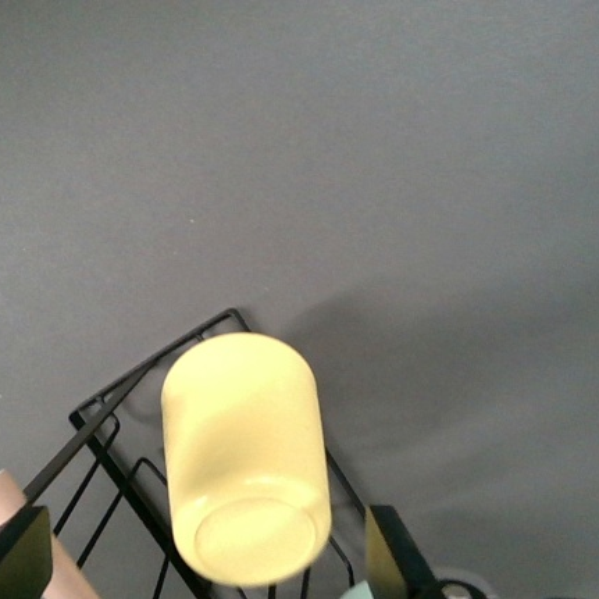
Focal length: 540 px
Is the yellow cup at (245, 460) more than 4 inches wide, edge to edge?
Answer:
no
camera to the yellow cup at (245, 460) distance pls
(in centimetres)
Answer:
approximately 18.4 centimetres
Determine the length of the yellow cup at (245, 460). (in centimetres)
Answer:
approximately 9.6 centimetres
